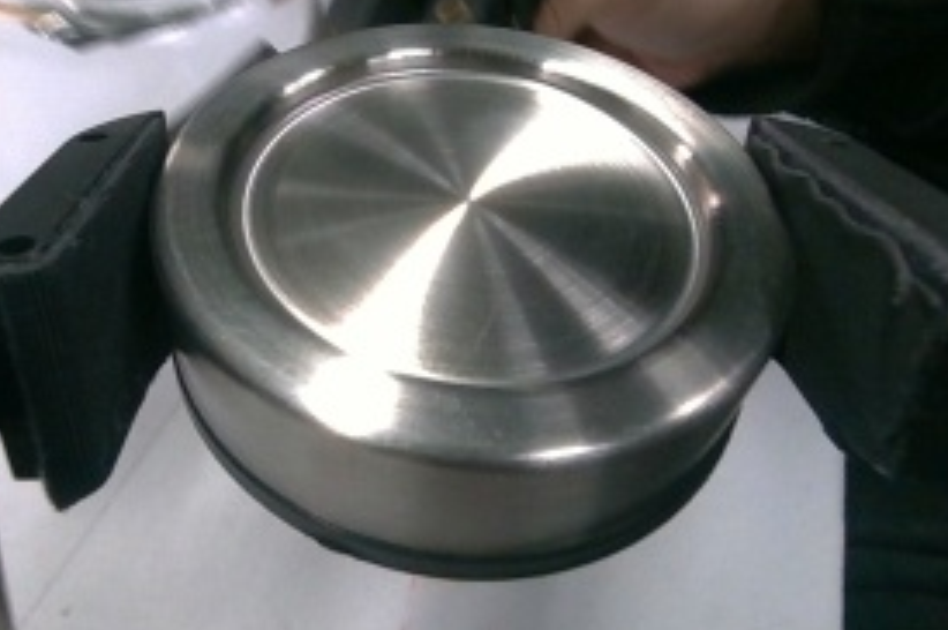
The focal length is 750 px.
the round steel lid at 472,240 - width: 6.8cm.
